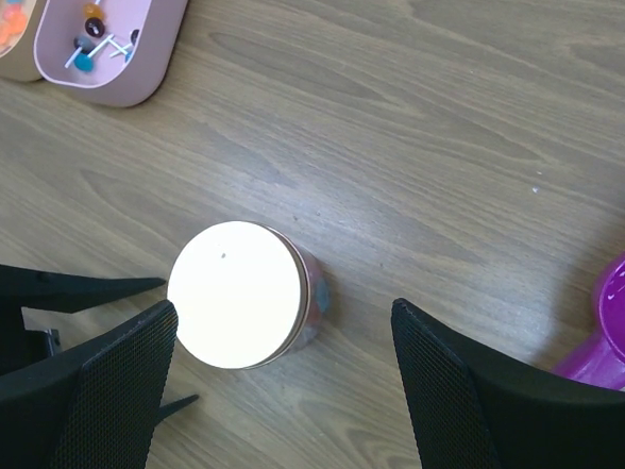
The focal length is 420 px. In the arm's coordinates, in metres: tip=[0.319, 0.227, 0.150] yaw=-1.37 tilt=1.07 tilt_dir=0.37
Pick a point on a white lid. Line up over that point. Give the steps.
White lid: pixel (235, 290)
Spot straight below the gripper: (348, 315)
Gap right in the picture ≈ -0.050 m
Gap up in the picture ≈ 0.013 m
Picture right, in the arm's axes = (cos(yaw), sin(yaw)) = (cos(-1.37), sin(-1.37)) = (0.199, -0.980)
Picture up, in the arm's axes = (-sin(yaw), cos(yaw)) = (0.980, 0.199)
Move = gap right * picture right + gap up * picture up = -0.050 * (0.199, -0.980) + 0.013 * (0.980, 0.199) = (0.003, 0.052) m
Target = tip + move = (0.319, 0.227) + (0.003, 0.052) = (0.322, 0.279) m
Length of the move = sqrt(0.003^2 + 0.052^2) = 0.052 m
Lined up already (within 0.02 m)? 0.052 >= 0.02, so no
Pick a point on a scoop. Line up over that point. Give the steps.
Scoop: pixel (604, 362)
Spot straight below the gripper: (348, 315)
Gap right in the picture ≈ 0.132 m
Gap up in the picture ≈ -0.025 m
Picture right, in the arm's axes = (cos(yaw), sin(yaw)) = (cos(-1.37), sin(-1.37)) = (0.199, -0.980)
Picture up, in the arm's axes = (-sin(yaw), cos(yaw)) = (0.980, 0.199)
Move = gap right * picture right + gap up * picture up = 0.132 * (0.199, -0.980) + (-0.025) * (0.980, 0.199) = (0.002, -0.134) m
Target = tip + move = (0.319, 0.227) + (0.002, -0.134) = (0.321, 0.093) m
Length of the move = sqrt(0.002^2 + (-0.134)^2) = 0.134 m
Lined up already (within 0.02 m)? 0.134 >= 0.02, so no
